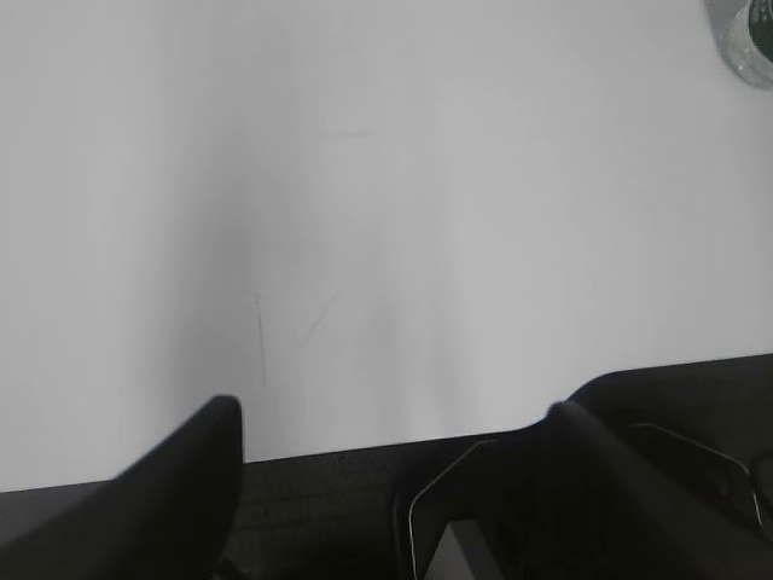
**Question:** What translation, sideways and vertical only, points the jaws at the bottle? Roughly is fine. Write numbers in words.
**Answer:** right by two hundred eight millimetres, then up by seventy-one millimetres

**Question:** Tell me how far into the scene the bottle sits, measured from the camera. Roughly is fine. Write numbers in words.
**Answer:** three hundred fifty-two millimetres

